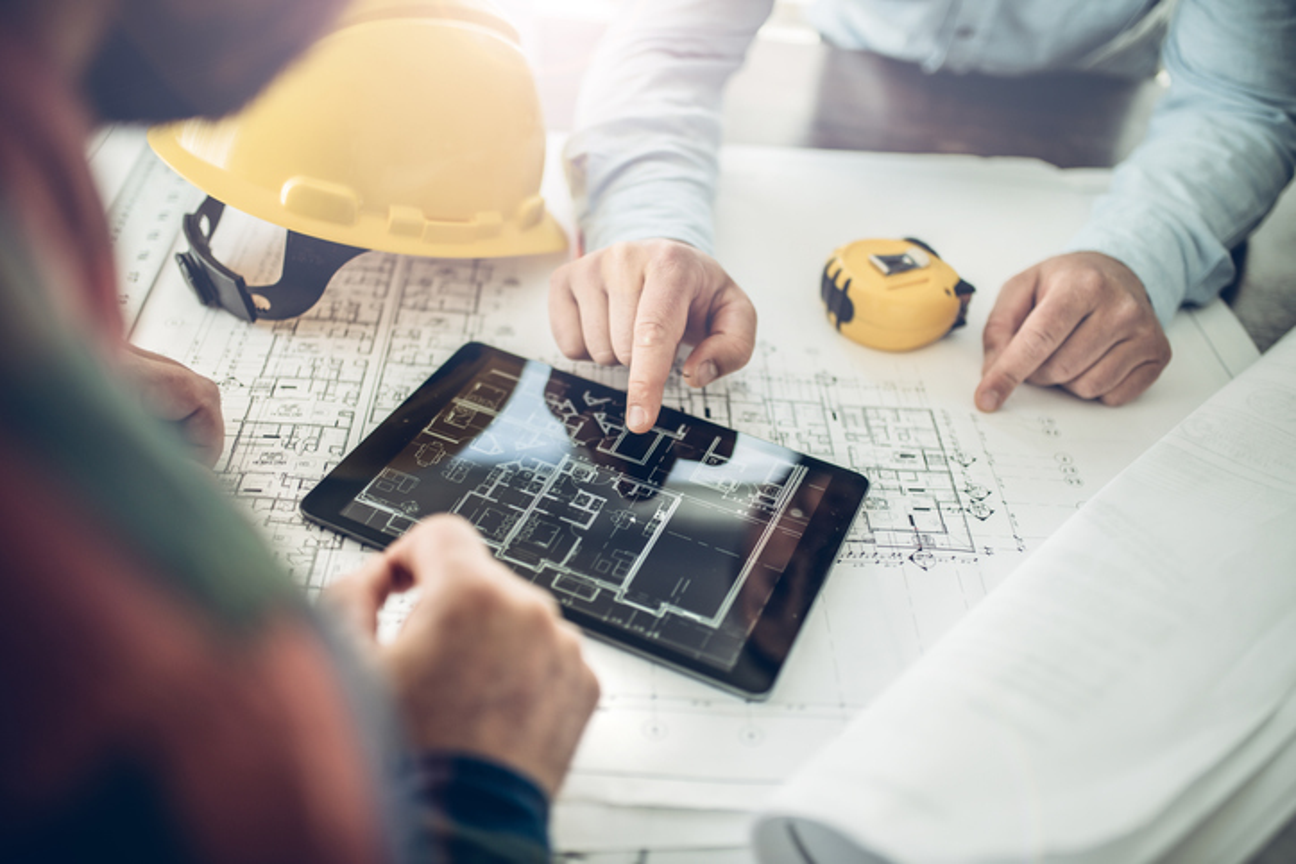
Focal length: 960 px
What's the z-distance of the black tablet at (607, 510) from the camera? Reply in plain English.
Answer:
Looks like 46.6 centimetres.
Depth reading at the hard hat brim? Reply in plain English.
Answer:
It's about 56.4 centimetres away.
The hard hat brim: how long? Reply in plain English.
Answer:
Roughly 25.0 centimetres at its longest.
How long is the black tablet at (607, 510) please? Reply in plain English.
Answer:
I make the black tablet at (607, 510) about 22.9 centimetres.
